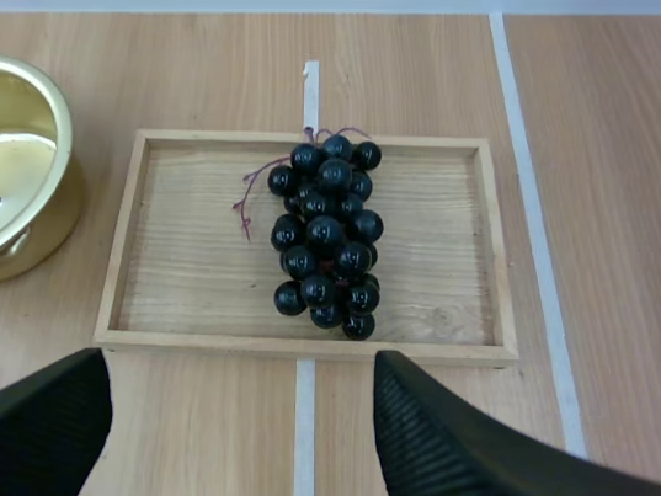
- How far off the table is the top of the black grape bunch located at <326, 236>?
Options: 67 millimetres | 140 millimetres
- 67 millimetres
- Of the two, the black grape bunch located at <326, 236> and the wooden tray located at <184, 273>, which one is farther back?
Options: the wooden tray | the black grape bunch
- the wooden tray
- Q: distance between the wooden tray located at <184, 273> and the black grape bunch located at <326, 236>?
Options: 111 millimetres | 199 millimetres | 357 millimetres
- 111 millimetres
